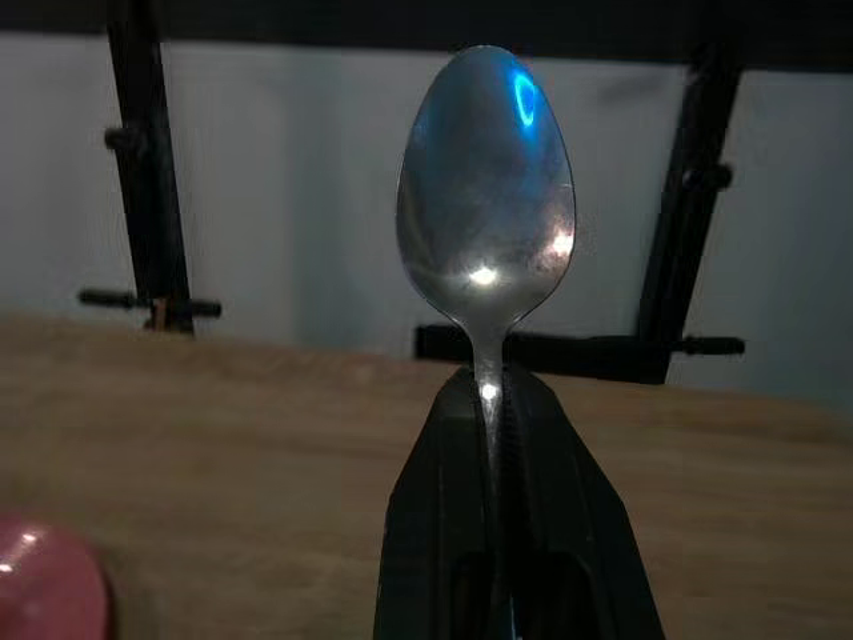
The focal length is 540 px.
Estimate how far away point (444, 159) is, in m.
0.12
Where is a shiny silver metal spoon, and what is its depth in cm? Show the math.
Pixel: (487, 226)
Opposite edges: (411, 280), (560, 280)
Span in pixels = 560 − 411 = 149 px
Physical span ≈ 3.2 cm
Depth = focal length × physical span / span in pixels = 540 × 3.2 / 149 = 11.6 cm
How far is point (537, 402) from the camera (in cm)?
8.8
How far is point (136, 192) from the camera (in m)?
0.82
